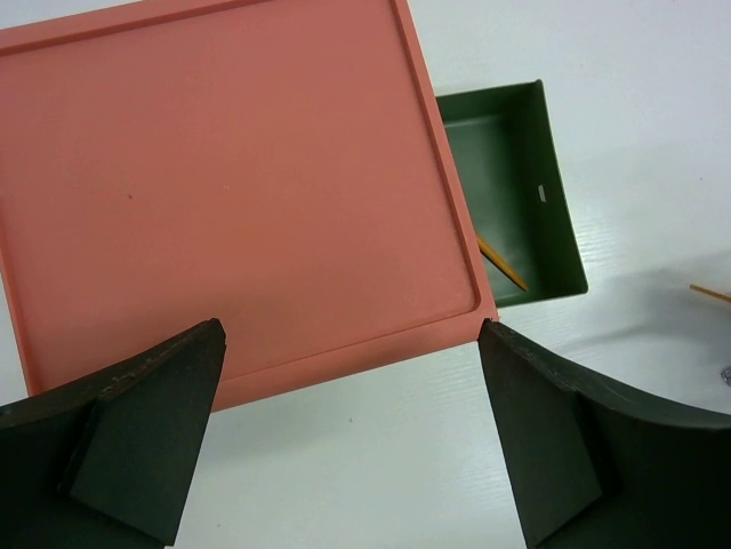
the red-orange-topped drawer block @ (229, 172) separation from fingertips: 0.099 metres
